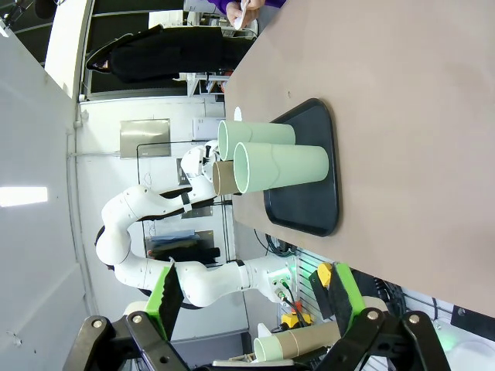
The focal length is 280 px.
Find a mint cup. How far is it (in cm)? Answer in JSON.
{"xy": [233, 131], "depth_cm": 54.8}
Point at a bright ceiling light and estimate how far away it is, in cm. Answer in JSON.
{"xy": [12, 196], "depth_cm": 195.2}
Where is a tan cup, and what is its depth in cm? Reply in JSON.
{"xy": [224, 181], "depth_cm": 66.4}
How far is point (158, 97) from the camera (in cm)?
408.3
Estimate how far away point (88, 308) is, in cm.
366.9
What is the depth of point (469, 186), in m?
0.238
